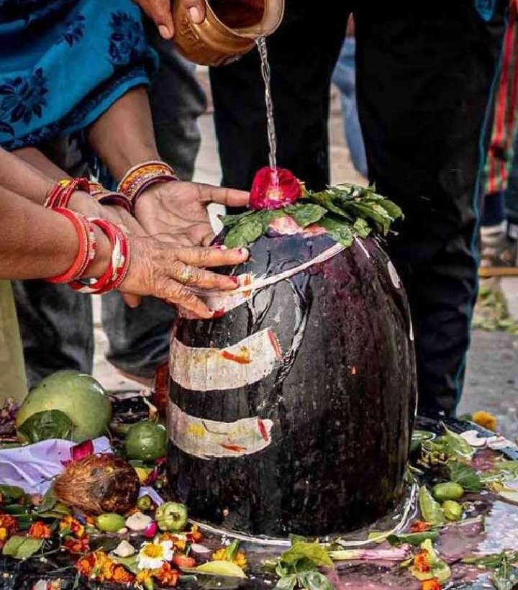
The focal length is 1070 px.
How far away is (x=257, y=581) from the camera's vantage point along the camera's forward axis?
6.11 feet

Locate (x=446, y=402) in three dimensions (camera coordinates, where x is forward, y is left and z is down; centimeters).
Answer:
(305, -53, 31)

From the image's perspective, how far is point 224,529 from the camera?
2043mm

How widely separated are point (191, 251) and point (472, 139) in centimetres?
122

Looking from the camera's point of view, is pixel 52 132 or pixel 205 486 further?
pixel 52 132

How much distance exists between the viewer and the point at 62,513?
2.03 metres

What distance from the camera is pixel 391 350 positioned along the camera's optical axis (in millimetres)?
2025

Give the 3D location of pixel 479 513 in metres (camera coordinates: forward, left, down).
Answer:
(2.11, -0.43, 0.43)

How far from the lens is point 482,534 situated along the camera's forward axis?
79.7 inches

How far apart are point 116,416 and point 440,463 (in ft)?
2.50

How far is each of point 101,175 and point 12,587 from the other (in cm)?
137

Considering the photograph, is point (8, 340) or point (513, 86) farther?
point (513, 86)

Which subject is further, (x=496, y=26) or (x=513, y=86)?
(x=513, y=86)

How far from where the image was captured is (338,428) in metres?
1.98

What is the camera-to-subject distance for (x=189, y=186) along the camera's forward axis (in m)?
2.46

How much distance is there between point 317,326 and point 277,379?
122 millimetres

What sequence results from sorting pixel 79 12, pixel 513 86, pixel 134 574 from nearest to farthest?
pixel 134 574 → pixel 79 12 → pixel 513 86

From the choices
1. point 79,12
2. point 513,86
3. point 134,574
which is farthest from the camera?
point 513,86

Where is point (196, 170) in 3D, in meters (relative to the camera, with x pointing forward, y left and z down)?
(7.15, 0.42, -0.83)

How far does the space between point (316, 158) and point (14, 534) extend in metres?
1.53

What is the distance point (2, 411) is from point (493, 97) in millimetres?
1613

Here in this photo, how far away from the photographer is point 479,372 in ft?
14.4

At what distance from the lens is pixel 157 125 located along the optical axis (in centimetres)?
373
